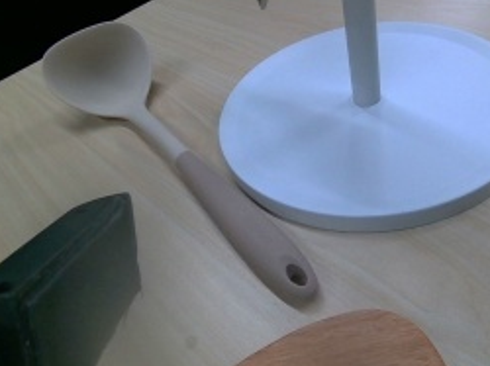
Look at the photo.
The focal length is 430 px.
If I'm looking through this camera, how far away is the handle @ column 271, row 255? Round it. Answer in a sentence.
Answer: The handle @ column 271, row 255 sits 21 cm from the camera.
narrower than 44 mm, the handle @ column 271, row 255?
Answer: Yes
